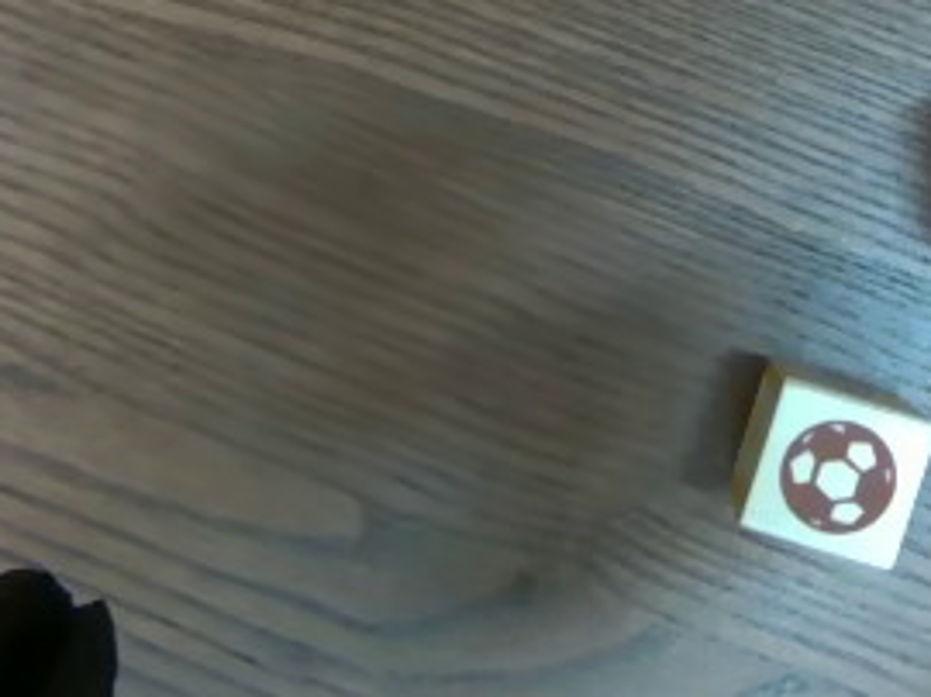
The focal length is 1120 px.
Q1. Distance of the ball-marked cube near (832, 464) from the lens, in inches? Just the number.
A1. 8.3

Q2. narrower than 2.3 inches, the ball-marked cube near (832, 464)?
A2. Yep.

